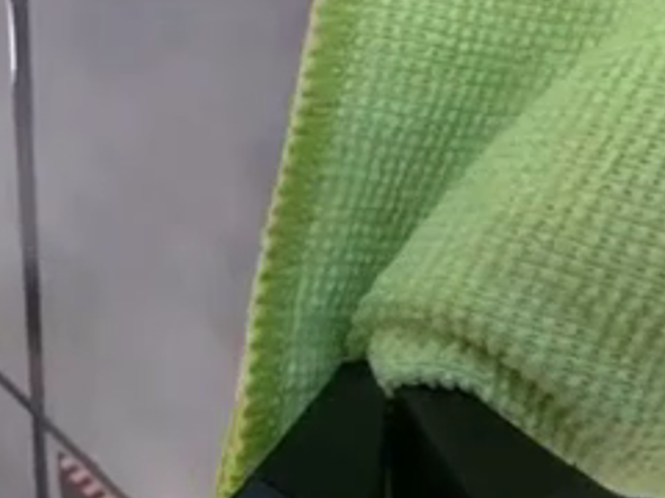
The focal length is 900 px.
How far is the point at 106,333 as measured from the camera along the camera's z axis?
224.3 centimetres

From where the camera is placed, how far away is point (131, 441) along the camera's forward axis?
242.9 cm

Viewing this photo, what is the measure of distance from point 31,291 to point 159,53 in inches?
40.48

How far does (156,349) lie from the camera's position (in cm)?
212.9

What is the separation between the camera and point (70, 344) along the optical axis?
7.837 ft

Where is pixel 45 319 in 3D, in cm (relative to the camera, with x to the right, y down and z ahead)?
(-78.4, 19.2, 241.8)

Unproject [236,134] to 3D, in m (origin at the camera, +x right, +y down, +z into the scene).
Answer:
(-0.173, -0.207, 1.609)

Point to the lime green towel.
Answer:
(513, 361)

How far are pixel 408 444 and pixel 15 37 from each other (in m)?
2.014

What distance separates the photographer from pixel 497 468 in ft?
0.247

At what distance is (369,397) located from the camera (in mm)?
94

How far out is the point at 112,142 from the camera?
1866 millimetres

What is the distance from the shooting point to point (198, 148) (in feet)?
5.558
